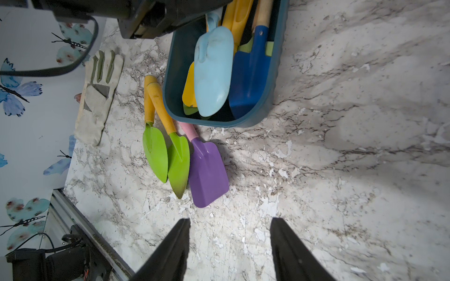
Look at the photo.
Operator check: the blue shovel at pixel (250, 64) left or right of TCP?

Should be right.

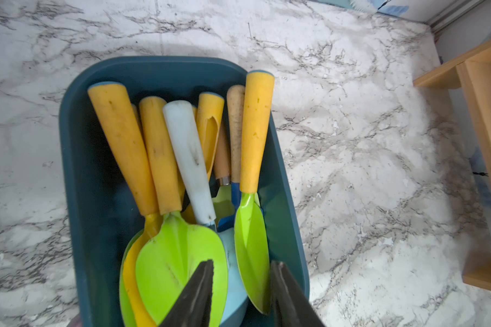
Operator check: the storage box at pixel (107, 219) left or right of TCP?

Should be left.

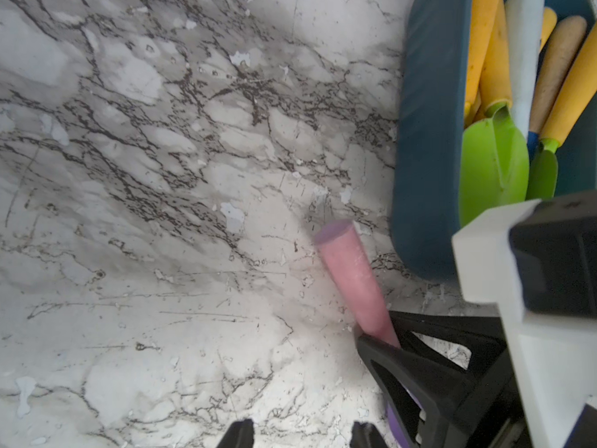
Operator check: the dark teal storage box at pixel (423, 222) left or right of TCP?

Should be right.

